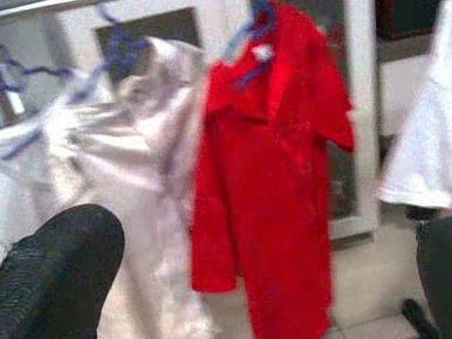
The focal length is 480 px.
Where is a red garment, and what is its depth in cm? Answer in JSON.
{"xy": [262, 167], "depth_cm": 66.4}
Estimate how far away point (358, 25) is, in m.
1.125
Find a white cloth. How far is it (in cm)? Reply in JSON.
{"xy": [429, 172], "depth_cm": 68.2}
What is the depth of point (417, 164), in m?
0.673
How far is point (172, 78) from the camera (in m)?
0.692
